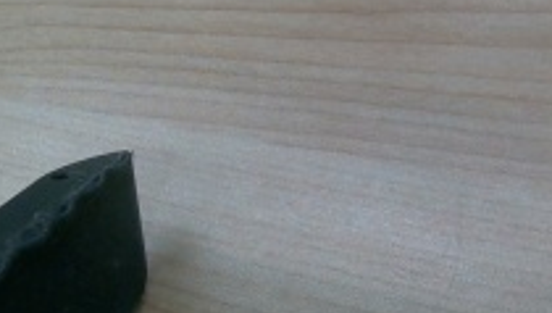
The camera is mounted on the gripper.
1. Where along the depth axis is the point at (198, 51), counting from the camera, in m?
0.12 meters
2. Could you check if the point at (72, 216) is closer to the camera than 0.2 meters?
yes
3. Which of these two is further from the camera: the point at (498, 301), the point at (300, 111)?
the point at (300, 111)
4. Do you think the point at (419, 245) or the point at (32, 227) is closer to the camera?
the point at (32, 227)
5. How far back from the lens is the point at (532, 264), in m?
0.09 meters
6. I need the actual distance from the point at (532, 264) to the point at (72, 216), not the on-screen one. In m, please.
0.07 meters
